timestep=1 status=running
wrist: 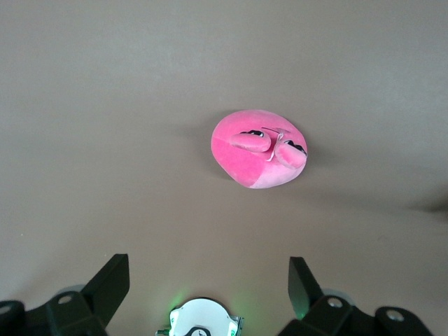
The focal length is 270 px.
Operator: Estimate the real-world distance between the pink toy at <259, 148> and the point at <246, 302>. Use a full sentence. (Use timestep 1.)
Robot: The point at <246, 302> lies at a distance from the pink toy at <259, 148> of about 479 mm.
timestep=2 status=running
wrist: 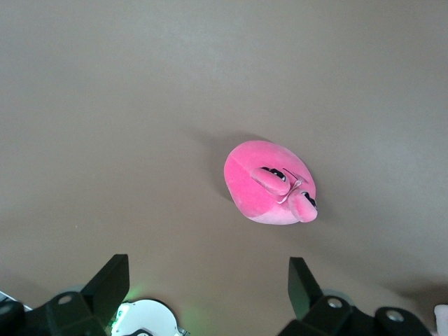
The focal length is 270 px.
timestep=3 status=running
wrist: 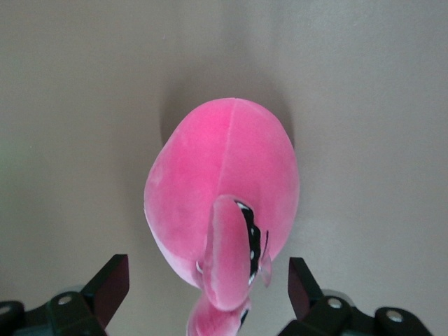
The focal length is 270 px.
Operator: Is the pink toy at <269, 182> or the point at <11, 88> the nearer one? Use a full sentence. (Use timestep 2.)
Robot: In the depth comparison of the pink toy at <269, 182> and the point at <11, 88>, the closer one is the pink toy at <269, 182>.
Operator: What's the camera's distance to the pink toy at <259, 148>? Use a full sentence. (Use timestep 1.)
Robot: The pink toy at <259, 148> is at a depth of 409 mm.
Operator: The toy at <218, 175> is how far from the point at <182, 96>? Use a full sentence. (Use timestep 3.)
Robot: From the point at <182, 96> to the toy at <218, 175> it is 151 mm.
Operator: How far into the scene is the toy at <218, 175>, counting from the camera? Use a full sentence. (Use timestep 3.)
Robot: The camera is separated from the toy at <218, 175> by 191 mm.
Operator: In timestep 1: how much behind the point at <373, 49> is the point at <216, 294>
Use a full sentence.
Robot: The point at <216, 294> sits deeper in the scene than the point at <373, 49>, by 182 mm.
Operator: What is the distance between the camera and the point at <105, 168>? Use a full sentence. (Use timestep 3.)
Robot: The point at <105, 168> appears at a camera distance of 366 mm.
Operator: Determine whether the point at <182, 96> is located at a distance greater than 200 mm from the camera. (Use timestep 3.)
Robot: Yes
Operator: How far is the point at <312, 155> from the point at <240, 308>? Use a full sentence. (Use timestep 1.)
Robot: A string stretched from the point at <312, 155> to the point at <240, 308> would measure 442 mm.
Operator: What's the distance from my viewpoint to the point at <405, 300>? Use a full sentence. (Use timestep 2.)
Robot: The point at <405, 300> appears at a camera distance of 615 mm.
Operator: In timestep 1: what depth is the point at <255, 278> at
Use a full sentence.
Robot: The distance from the camera to the point at <255, 278> is 683 mm.
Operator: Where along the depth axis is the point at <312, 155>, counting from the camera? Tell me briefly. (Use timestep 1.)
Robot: The scene depth at the point at <312, 155> is 590 mm.
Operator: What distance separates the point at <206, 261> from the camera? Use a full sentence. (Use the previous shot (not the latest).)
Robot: Seen from the camera, the point at <206, 261> lies at a depth of 656 mm.
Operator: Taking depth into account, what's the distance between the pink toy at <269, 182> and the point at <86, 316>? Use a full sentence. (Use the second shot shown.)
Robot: The pink toy at <269, 182> and the point at <86, 316> are 332 mm apart.
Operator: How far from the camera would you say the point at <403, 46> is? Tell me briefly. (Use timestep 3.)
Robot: The point at <403, 46> is at a depth of 243 mm.
